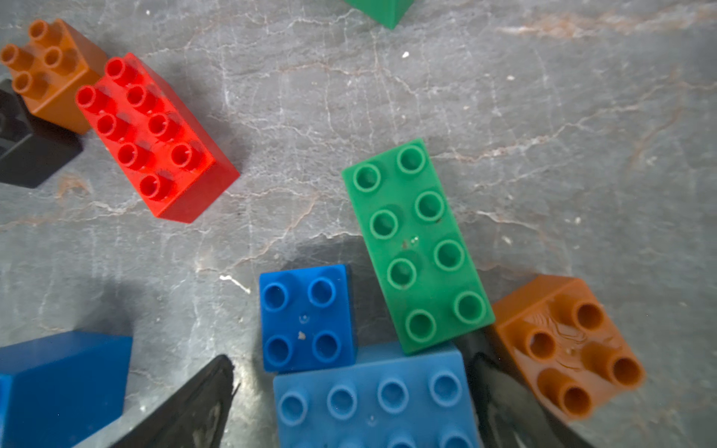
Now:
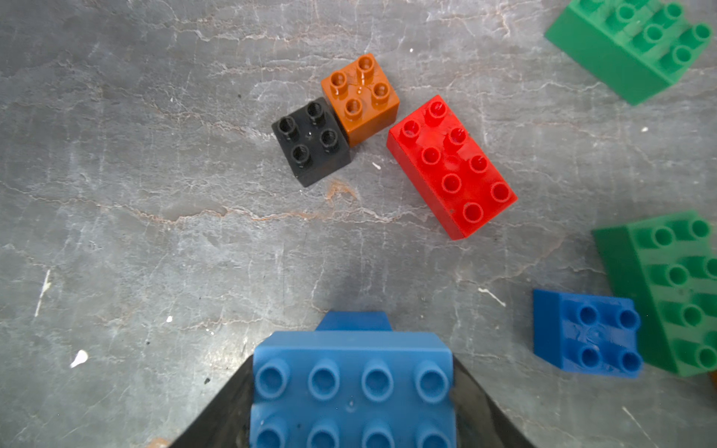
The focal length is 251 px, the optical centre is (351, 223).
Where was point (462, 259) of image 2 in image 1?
[202, 244]
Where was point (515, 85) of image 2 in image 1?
[259, 30]
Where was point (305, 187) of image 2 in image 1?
[33, 188]
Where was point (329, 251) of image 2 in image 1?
[58, 258]
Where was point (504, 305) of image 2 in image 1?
[249, 291]
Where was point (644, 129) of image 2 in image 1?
[405, 54]
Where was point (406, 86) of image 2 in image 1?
[142, 54]
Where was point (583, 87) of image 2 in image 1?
[335, 17]
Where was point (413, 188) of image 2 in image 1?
hidden
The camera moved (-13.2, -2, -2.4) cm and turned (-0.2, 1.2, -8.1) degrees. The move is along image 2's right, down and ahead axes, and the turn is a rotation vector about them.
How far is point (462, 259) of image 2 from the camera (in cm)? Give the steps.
Same point in image 1: (202, 244)
Lens distortion: small
Corrected for the turn = (202, 244) rotated by (0.2, -1.2, 8.1) degrees = (193, 222)
Disparity in x = 193 - 462 = -269 px
Pixels from centre = 193 - 351 = -158 px
Depth = (focal length * move right - pixels from centre * move ahead) / disparity = (251 * (-13.2) - (-158) * (-2.4)) / (-269) = (-3313.2 - 379.2) / (-269) = -3692.4 / (-269) = 13.7 cm
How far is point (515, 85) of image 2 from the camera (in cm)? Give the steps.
Same point in image 1: (259, 30)
Lens distortion: small, but non-square pixels can throw off triangulation
Estimated depth ~ 14.8 cm
